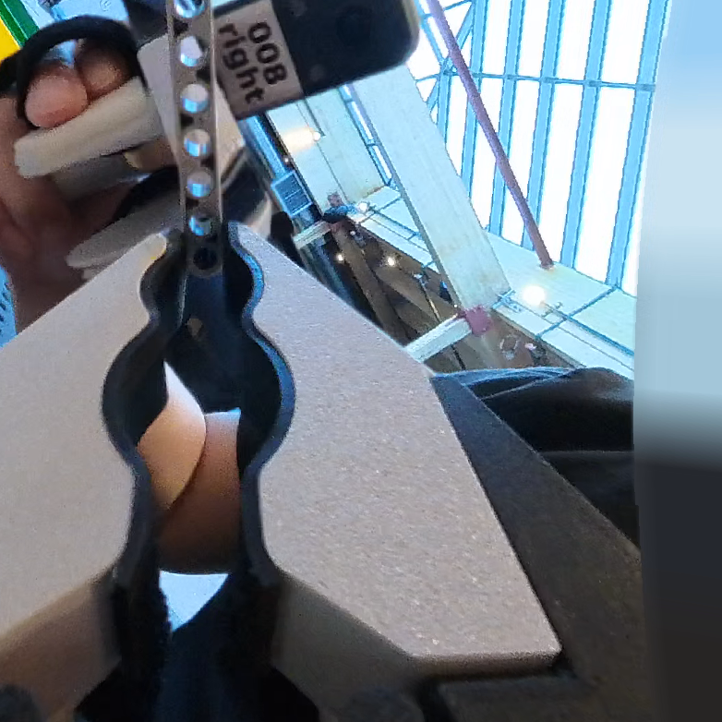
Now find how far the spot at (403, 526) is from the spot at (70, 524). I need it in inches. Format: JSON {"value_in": 1.3}
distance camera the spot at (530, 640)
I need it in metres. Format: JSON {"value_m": 0.072}
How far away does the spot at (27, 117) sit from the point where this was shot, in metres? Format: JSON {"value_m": 0.198}
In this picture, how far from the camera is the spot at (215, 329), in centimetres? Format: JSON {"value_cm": 41.4}
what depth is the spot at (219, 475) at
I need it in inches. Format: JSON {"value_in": 17.8}
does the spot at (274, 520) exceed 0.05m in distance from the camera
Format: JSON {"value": true}
